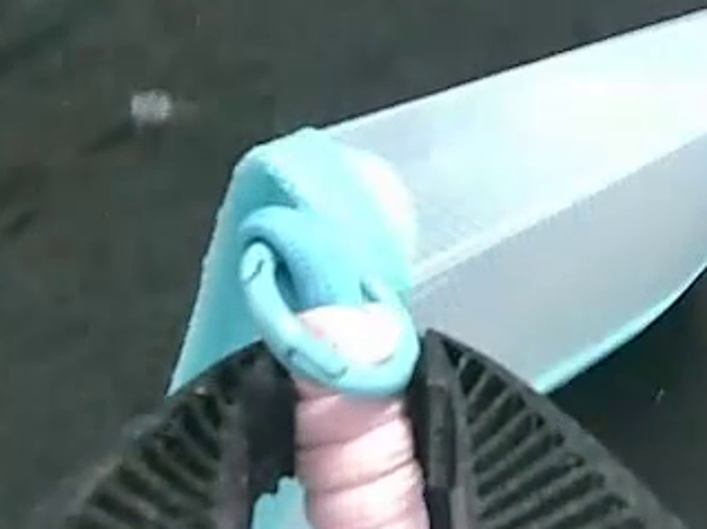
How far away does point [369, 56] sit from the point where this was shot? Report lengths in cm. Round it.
approximately 34 centimetres

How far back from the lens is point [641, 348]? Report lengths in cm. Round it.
approximately 32 centimetres

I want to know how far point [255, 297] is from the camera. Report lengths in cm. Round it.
approximately 12 centimetres

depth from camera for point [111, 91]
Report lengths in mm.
approximately 310 millimetres

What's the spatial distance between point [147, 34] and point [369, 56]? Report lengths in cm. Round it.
approximately 7 centimetres

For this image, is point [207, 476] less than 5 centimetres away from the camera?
no

